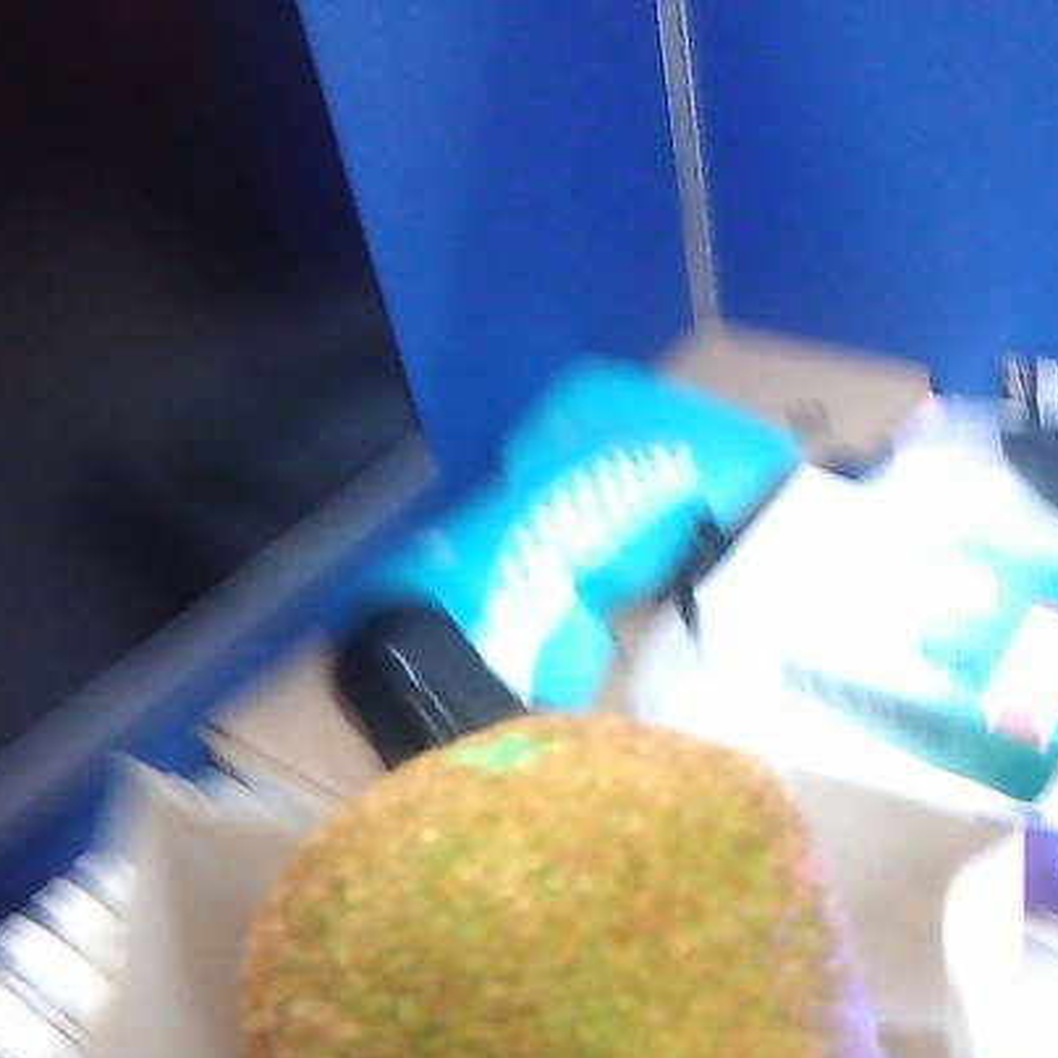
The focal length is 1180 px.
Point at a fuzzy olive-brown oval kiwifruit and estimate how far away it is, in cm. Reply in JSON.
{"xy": [546, 996], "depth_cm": 7.6}
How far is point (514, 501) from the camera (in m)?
0.620
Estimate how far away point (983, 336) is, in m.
0.709
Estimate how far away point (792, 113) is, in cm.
69.2
